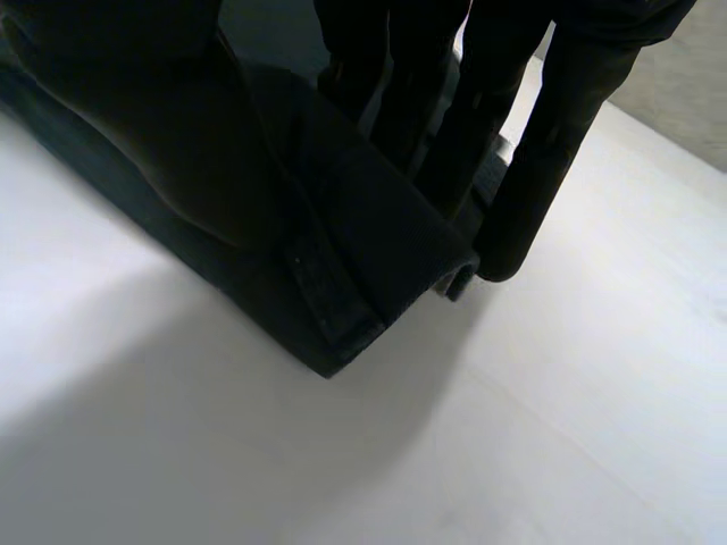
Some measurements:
the point at 150,283-the point at 634,317 closer to camera = point at 150,283
depth at the garment at 341,228 (cm) = 10.7
greater camera distance (the point at 617,315, the point at 607,134) = point at 607,134
